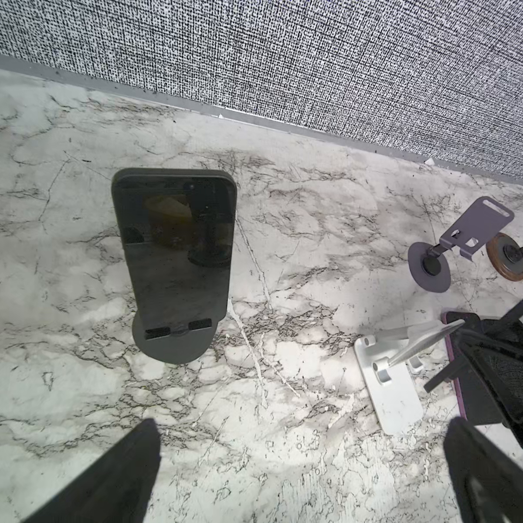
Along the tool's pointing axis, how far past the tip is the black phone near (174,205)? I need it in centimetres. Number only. 11.9
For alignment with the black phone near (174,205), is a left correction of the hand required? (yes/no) yes
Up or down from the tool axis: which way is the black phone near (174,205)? up
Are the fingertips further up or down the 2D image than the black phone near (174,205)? down
